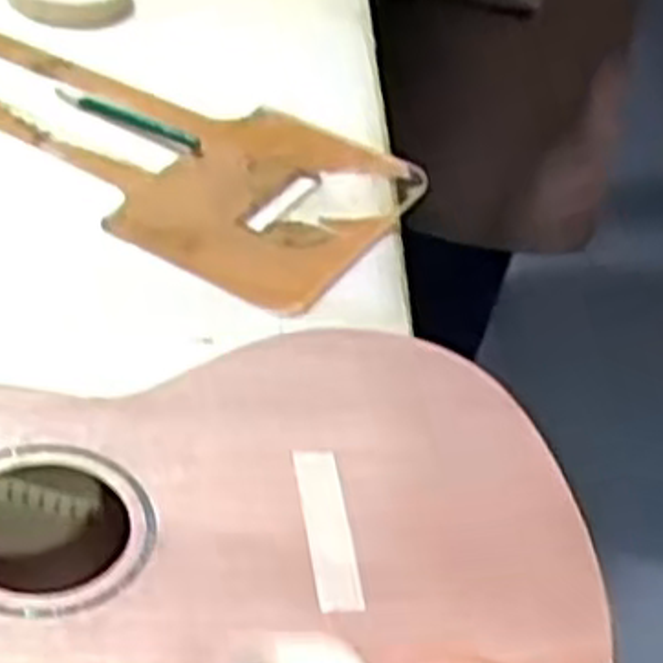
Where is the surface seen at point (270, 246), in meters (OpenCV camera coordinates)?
(-0.033, -0.045, 0.657)

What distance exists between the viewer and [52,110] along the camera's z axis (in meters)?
0.720

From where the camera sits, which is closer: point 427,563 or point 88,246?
point 427,563

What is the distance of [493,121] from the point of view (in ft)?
3.662

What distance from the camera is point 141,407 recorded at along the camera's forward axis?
0.454m

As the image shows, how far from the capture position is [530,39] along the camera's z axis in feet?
3.477

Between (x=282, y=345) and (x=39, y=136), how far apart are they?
0.288m

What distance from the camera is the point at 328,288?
2.082ft

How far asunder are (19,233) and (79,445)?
0.241 meters

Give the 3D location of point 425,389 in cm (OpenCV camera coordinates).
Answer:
(3.7, 2.3, 48.6)

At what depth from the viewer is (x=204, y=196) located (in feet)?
2.206

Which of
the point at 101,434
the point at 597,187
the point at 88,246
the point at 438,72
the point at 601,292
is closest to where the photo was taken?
the point at 101,434

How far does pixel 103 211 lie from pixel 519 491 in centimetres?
30.9

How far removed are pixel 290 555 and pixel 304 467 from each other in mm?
38

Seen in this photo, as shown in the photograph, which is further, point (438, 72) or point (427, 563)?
point (438, 72)

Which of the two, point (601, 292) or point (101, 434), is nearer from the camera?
point (101, 434)

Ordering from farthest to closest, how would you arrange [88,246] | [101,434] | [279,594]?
[88,246] → [101,434] → [279,594]

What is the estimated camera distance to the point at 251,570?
407mm

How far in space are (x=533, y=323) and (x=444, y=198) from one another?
568 millimetres

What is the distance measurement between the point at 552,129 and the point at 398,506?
0.769m

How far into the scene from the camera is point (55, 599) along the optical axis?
0.384m

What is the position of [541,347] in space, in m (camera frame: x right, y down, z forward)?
(0.284, 0.022, 1.713)

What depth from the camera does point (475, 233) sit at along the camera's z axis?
1246mm
